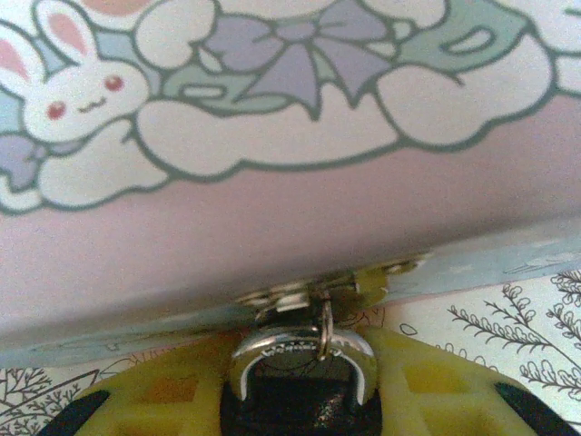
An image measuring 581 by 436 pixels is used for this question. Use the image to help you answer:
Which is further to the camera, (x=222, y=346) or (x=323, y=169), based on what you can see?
(x=222, y=346)

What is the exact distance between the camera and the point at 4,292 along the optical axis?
0.040 metres

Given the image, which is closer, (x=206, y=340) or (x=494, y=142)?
(x=494, y=142)

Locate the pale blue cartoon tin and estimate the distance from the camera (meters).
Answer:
[272, 226], 0.040 meters

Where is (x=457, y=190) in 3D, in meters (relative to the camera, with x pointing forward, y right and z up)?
(0.039, 0.018, 0.003)

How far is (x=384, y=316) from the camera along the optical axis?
0.323ft

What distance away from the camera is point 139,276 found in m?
0.040

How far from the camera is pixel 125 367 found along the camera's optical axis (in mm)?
97

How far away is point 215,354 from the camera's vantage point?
0.078 meters

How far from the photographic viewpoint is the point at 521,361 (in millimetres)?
92

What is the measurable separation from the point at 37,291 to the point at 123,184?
0.016 m

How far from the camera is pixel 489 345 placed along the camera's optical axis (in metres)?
0.094

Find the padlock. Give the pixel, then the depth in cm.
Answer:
[305, 407], 7.3 cm

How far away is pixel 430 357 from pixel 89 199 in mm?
70

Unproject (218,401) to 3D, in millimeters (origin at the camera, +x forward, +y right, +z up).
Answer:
(65, -14, -33)

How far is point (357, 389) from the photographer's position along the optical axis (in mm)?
69

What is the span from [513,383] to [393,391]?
0.023m

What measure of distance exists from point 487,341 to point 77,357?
0.106m

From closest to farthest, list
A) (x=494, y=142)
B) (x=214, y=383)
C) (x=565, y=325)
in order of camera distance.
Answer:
1. (x=494, y=142)
2. (x=214, y=383)
3. (x=565, y=325)
